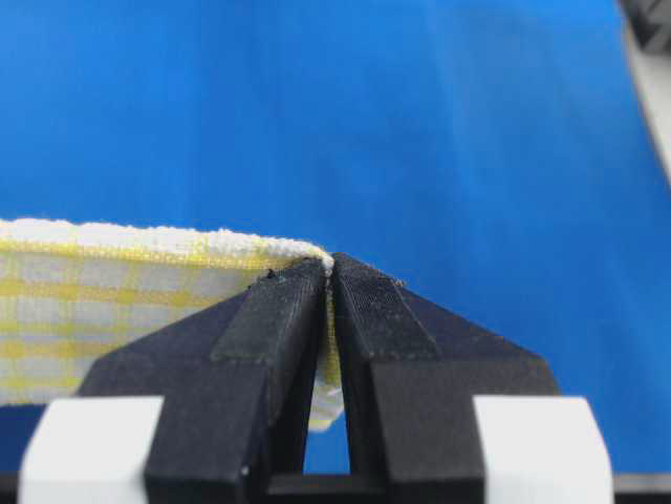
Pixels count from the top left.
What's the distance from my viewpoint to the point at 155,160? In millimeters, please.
about 290mm
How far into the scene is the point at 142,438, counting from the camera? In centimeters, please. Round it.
about 7cm
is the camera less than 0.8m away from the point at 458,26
yes
